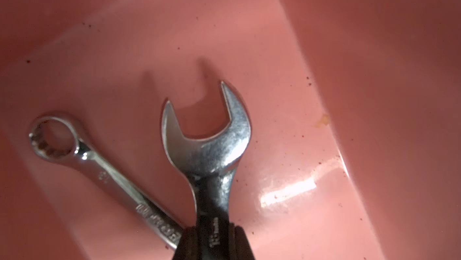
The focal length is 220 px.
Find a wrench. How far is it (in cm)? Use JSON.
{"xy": [80, 156], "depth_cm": 9.8}
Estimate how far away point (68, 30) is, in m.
0.092
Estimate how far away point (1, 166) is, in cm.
9.3
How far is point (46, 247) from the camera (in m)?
0.096
